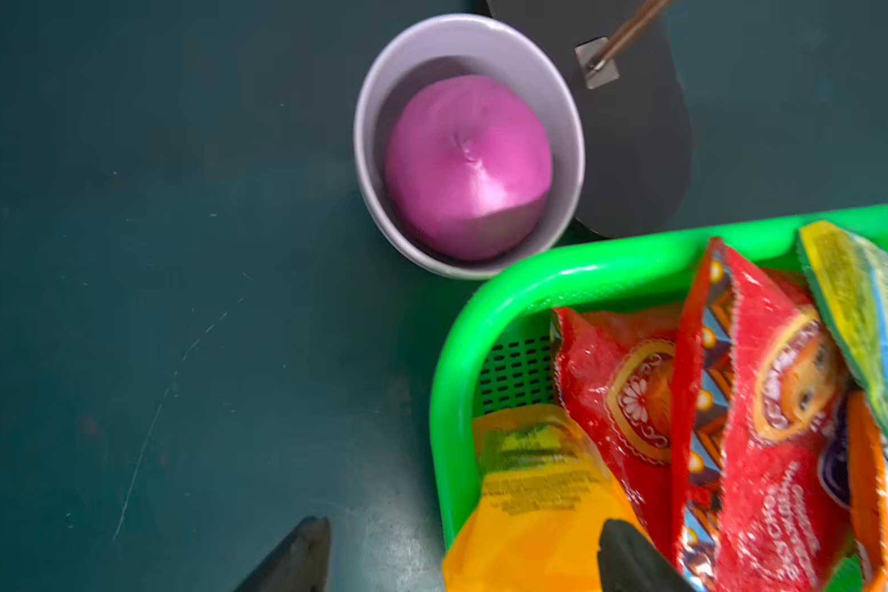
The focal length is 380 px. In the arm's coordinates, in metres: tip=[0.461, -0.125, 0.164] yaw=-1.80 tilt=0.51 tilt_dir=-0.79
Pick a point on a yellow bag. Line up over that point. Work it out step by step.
Yellow bag: at (522, 570)
Going straight down, the gripper lands at: (397, 405)
Error right in the picture ≈ 0.022 m
Error up in the picture ≈ -0.018 m
Picture right, in the arm's axes = (cos(yaw), sin(yaw)) = (cos(-1.80), sin(-1.80)) = (-0.227, -0.974)
Picture up, in the arm's axes = (-sin(yaw), cos(yaw)) = (0.974, -0.227)
Move = error right × picture right + error up × picture up = 0.022 × (-0.227, -0.974) + (-0.018) × (0.974, -0.227) = (-0.023, -0.017) m
Goal = tip + move = (0.461, -0.125) + (-0.023, -0.017) = (0.438, -0.142) m
Distance to move = √((-0.023)² + (-0.017)²) = 0.029 m
Lined up to begin with (within 0.02 m)? 0.029 ≥ 0.02, so no
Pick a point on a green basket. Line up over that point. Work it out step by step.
Green basket: at (631, 273)
Going straight down, the gripper lands at: (397, 405)
Error right in the picture ≈ 0.095 m
Error up in the picture ≈ 0.071 m
Picture right, in the arm's axes = (cos(yaw), sin(yaw)) = (cos(-1.80), sin(-1.80)) = (-0.227, -0.974)
Picture up, in the arm's axes = (-sin(yaw), cos(yaw)) = (0.974, -0.227)
Move = error right × picture right + error up × picture up = 0.095 × (-0.227, -0.974) + 0.071 × (0.974, -0.227) = (0.048, -0.109) m
Goal = tip + move = (0.461, -0.125) + (0.048, -0.109) = (0.509, -0.234) m
Distance to move = √(0.048² + (-0.109)²) = 0.119 m
Lined up to begin with (within 0.02 m)? 0.119 ≥ 0.02, so no
